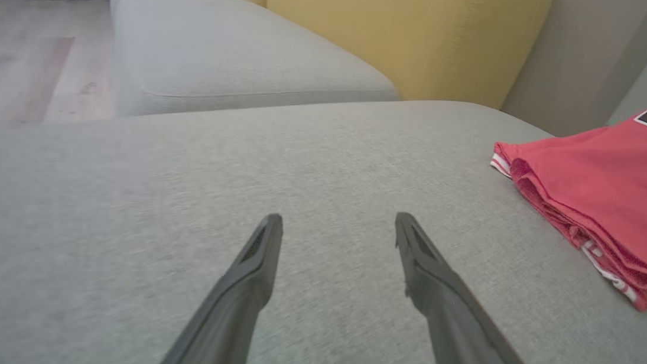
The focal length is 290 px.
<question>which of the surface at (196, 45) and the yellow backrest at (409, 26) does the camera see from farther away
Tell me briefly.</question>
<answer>The yellow backrest at (409, 26), it's more distant.</answer>
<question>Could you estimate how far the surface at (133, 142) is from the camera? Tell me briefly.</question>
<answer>Roughly 0.245 metres.</answer>
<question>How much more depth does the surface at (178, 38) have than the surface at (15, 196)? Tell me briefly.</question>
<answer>0.439 metres behind.</answer>
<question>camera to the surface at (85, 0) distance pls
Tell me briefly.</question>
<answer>The surface at (85, 0) sits about 2.595 metres away.</answer>
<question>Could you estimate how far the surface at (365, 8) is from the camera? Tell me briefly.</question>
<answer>Looks like 0.806 metres.</answer>
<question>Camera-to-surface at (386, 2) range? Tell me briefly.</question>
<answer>Close to 0.734 metres.</answer>
